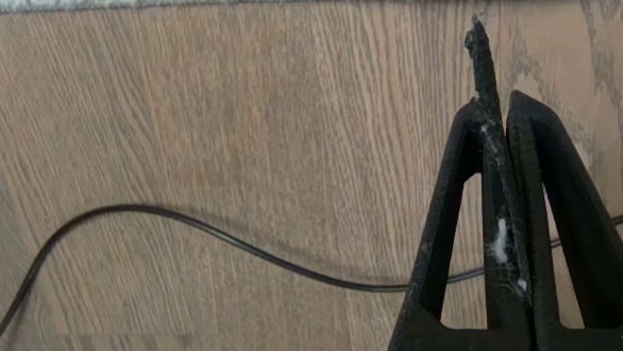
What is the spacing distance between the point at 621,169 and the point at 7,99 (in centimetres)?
45.8

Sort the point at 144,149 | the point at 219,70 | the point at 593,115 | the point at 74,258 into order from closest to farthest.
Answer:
the point at 593,115
the point at 219,70
the point at 144,149
the point at 74,258

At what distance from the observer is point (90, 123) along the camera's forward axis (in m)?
0.553

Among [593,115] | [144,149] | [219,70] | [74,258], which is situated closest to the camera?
[593,115]

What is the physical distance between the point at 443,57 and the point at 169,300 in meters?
0.314

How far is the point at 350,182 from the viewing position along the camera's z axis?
1.732 ft

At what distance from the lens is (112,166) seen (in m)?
0.566

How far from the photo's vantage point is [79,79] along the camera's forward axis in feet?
1.765

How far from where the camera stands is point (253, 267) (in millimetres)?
581

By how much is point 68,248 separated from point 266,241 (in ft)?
0.544

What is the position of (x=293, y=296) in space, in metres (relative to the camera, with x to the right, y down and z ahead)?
(-0.012, 0.100, 0.586)

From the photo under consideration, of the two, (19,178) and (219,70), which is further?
(19,178)

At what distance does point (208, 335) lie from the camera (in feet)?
2.044

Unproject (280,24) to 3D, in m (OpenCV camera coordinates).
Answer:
(-0.020, -0.104, 0.485)

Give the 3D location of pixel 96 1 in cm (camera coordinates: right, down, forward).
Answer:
(-14.3, -11.9, 50.1)

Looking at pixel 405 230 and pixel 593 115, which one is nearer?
pixel 593 115

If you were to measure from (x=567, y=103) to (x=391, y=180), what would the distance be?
0.468 ft

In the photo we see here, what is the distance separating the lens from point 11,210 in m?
0.605

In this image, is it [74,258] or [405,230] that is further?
[74,258]

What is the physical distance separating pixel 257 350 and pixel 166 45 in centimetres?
27.3

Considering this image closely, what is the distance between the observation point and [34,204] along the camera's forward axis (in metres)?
0.597

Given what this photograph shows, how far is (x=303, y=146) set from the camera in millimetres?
523

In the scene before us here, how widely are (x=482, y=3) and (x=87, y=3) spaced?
270 millimetres
